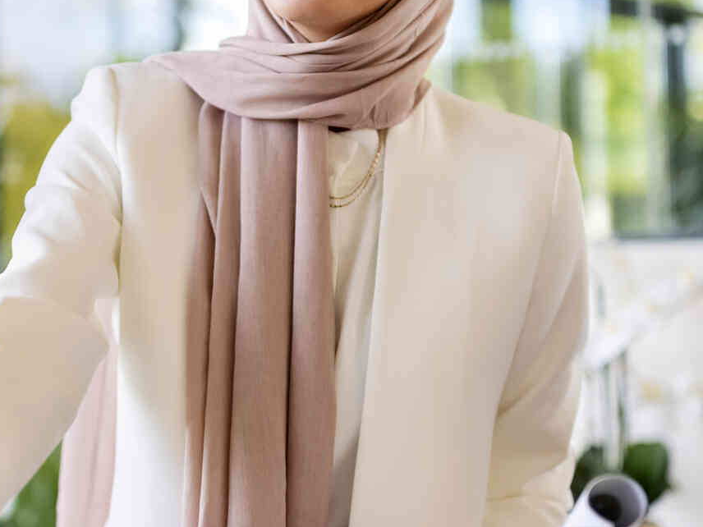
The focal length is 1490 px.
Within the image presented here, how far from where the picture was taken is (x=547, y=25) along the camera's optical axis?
3878 mm

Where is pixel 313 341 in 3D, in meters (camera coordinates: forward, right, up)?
(1.39, -0.04, -0.07)

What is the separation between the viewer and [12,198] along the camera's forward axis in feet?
13.6

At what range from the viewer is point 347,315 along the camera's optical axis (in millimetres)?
1429

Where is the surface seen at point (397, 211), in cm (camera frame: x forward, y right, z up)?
(143, 4, 5)

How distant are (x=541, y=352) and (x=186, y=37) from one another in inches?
117

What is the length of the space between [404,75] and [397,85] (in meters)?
0.02

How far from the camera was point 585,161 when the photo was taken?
3771 millimetres

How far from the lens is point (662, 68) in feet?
12.0

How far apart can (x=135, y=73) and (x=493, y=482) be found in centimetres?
54

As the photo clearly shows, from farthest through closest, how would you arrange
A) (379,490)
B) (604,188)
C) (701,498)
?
(604,188) > (701,498) > (379,490)

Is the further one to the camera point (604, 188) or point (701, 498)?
point (604, 188)

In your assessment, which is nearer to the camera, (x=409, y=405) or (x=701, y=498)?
(x=409, y=405)

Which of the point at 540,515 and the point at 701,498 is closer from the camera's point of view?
the point at 540,515

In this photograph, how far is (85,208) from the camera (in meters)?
1.34

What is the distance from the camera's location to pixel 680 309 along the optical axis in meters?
2.72

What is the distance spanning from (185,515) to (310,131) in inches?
15.4

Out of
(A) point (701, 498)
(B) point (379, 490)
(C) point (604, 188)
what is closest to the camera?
(B) point (379, 490)

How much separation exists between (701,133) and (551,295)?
2199 millimetres

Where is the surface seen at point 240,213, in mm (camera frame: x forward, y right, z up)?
(1413, -106, 47)

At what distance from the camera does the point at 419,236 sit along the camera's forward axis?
4.64 ft

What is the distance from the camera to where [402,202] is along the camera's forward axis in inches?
56.4

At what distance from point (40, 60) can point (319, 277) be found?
297 cm
